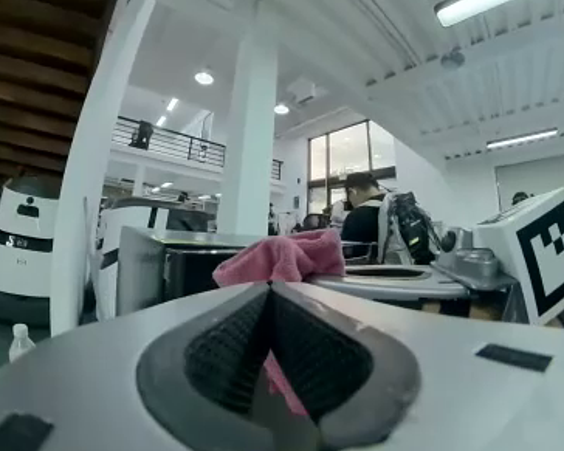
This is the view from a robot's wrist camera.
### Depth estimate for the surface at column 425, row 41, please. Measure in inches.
61.2 in

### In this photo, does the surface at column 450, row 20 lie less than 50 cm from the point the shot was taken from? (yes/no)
no

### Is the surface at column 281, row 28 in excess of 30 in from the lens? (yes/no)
yes

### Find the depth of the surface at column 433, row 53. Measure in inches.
67.0 in

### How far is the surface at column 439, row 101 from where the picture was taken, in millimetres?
2553 mm

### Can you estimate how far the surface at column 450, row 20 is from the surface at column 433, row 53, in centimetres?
86.7 cm

